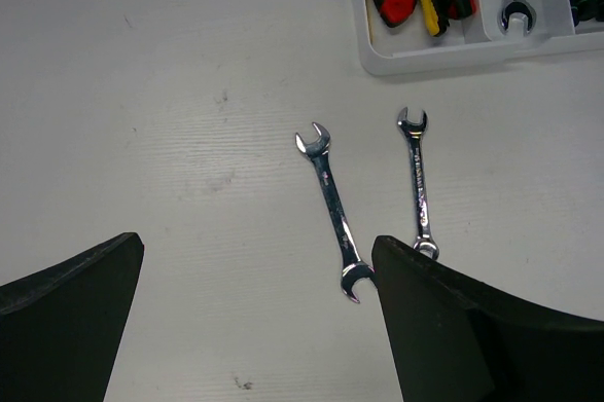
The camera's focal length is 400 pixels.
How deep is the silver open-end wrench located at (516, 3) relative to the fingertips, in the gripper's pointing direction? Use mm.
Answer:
~308 mm
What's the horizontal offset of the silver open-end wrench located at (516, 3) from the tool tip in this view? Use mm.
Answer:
241 mm right
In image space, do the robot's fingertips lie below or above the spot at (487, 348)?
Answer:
above
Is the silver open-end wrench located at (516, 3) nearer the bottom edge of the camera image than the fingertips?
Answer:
no
